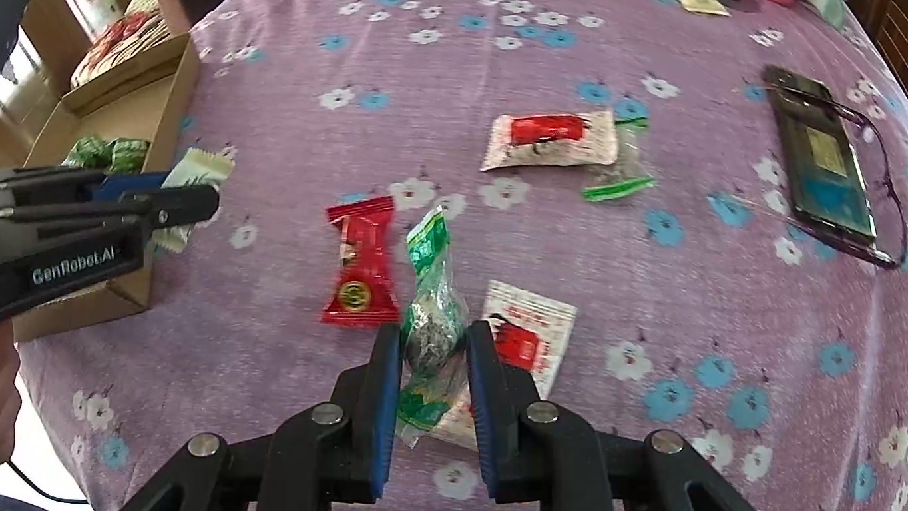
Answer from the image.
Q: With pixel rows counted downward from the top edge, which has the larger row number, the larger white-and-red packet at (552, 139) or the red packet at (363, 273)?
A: the red packet
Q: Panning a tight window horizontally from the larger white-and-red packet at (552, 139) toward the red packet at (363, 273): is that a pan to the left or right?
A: left
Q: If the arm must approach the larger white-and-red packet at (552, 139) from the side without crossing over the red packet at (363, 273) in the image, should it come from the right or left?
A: right
